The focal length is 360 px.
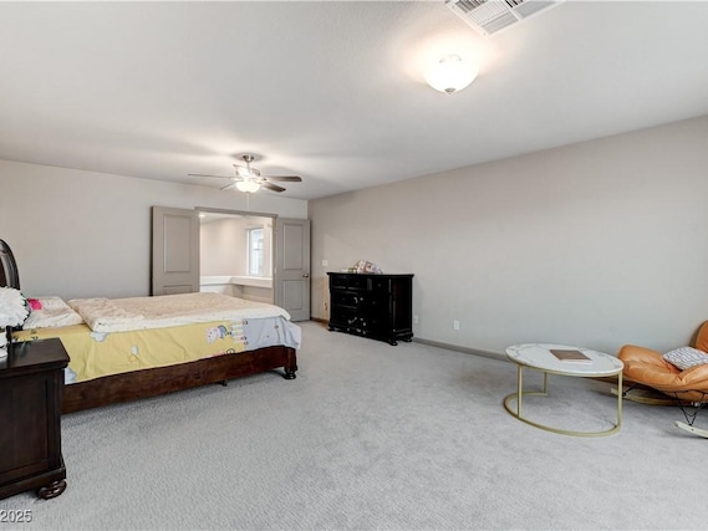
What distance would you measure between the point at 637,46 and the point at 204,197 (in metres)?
5.59

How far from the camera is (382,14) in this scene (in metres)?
1.83

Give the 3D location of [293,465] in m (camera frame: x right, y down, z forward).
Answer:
(-0.36, 1.19, 2.14)

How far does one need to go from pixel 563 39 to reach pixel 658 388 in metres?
2.48

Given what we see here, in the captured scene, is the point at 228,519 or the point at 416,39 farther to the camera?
the point at 416,39

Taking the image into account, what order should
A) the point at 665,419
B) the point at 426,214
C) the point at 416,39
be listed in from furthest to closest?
the point at 426,214 → the point at 665,419 → the point at 416,39

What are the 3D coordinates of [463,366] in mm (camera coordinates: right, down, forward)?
(1271, 1167, 4160)

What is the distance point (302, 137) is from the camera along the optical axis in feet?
11.9

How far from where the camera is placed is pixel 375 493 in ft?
6.22

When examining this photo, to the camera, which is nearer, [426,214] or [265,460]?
[265,460]

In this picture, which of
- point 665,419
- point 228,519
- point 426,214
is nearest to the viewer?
point 228,519

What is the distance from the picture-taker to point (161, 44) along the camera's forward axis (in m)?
2.10

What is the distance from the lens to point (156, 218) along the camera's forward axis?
17.6ft

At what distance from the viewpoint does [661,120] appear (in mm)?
3161

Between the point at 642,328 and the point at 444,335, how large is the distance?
2243mm

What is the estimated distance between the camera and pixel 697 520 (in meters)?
1.68

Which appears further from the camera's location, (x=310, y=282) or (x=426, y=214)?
(x=310, y=282)

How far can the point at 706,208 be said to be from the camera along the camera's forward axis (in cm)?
307

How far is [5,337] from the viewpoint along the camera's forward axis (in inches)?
76.2

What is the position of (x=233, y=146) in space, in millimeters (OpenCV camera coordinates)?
(-1286, -1276, 3875)

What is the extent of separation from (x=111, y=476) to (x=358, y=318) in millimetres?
3885

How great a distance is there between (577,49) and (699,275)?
240cm

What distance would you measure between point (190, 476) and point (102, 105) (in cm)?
282
